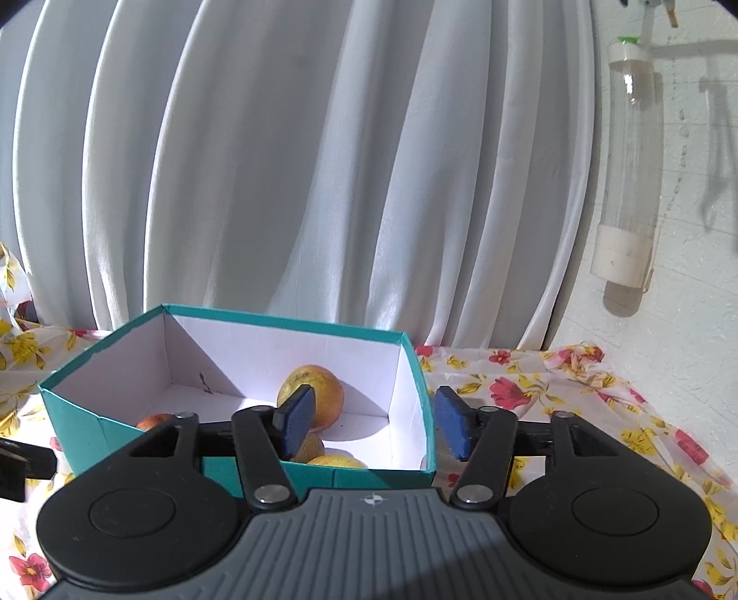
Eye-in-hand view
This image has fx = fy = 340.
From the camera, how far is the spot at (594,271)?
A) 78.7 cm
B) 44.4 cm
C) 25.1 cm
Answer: B
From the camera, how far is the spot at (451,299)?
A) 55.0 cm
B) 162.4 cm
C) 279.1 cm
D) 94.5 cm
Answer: A
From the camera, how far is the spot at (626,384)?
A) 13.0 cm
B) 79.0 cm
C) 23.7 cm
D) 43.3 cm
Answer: D
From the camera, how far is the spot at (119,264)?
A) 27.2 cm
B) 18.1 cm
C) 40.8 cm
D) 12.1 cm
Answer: C
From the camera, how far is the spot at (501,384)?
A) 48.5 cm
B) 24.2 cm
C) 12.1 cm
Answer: A
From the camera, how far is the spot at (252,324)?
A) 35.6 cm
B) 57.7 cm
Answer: A
